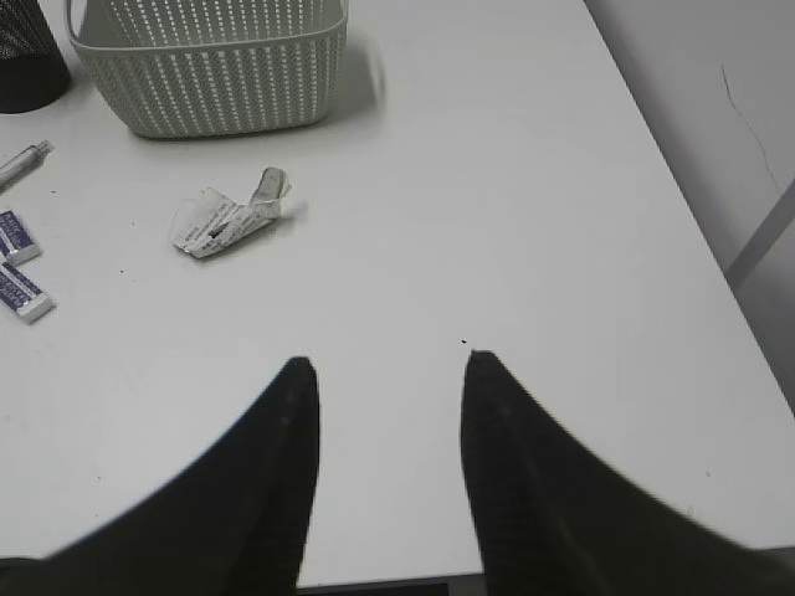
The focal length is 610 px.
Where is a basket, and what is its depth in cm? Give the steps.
Position in the image: (211, 75)
Edges: (87, 70), (337, 70)
Apparent size = 337 - 87 = 250 px
Physical size ~ 18.2 cm
Distance from the camera = focal length * physical size / apparent size = 610 * 18.2 / 250 = 44.4 cm
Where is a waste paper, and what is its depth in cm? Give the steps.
Position in the image: (230, 217)
Edges: (173, 244), (287, 179)
Apparent size = sqrt((287 - 173)**2 + (244 - 179)**2) = 131 px
Physical size ~ 9.2 cm
Distance from the camera = focal length * physical size / apparent size = 610 * 9.2 / 131 = 42.8 cm
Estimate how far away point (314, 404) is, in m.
0.106
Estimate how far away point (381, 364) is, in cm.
37.9
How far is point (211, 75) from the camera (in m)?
0.453
